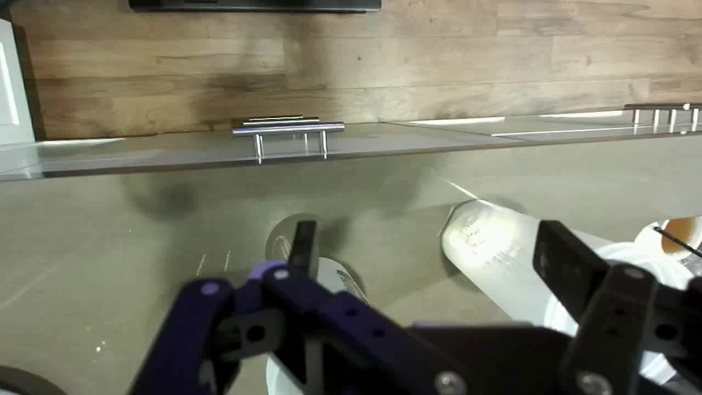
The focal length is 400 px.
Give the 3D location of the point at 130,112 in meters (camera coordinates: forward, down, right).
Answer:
(1.171, -0.251, -0.647)

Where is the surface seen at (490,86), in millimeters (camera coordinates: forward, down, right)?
(1427, -397, 484)

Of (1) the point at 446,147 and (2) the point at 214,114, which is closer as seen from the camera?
(1) the point at 446,147

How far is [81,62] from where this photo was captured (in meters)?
1.116

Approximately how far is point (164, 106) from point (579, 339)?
4.253ft

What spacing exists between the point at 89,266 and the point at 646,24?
6.288ft

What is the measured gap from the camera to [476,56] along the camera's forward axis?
4.554 feet

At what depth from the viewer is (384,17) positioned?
128.0 centimetres

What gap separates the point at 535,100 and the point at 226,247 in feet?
4.697

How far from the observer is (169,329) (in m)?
0.093

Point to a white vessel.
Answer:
(649, 240)

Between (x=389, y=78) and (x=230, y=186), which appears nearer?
(x=230, y=186)

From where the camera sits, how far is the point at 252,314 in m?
0.111

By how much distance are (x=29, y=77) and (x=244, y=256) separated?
1.138 m

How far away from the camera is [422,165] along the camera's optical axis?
0.379 meters

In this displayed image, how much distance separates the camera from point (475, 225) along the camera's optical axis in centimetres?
35.8

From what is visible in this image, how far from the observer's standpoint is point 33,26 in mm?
1073

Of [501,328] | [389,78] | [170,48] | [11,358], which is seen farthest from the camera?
[389,78]
